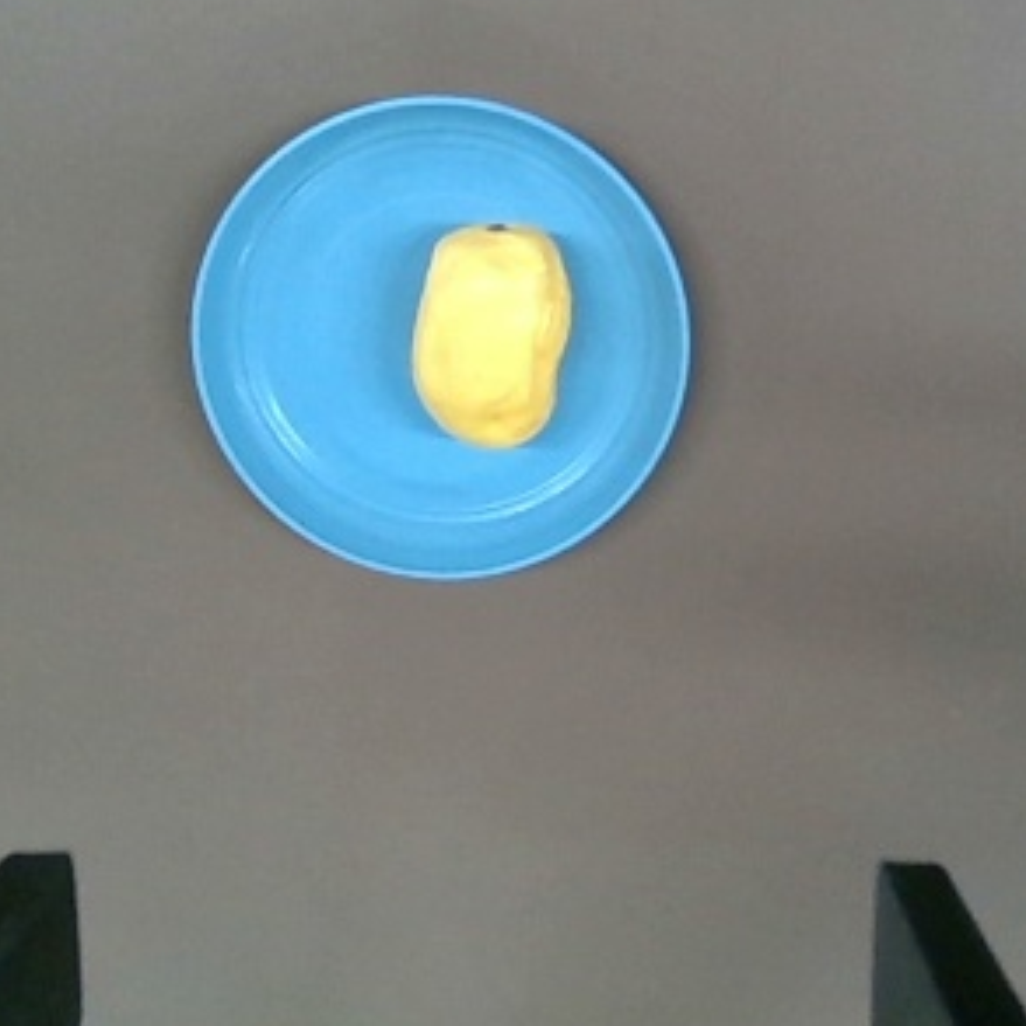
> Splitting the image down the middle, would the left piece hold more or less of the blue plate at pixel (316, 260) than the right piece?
more
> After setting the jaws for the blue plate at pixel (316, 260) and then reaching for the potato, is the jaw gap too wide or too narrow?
too wide
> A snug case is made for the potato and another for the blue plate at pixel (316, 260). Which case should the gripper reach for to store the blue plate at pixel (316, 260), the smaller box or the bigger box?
the bigger box
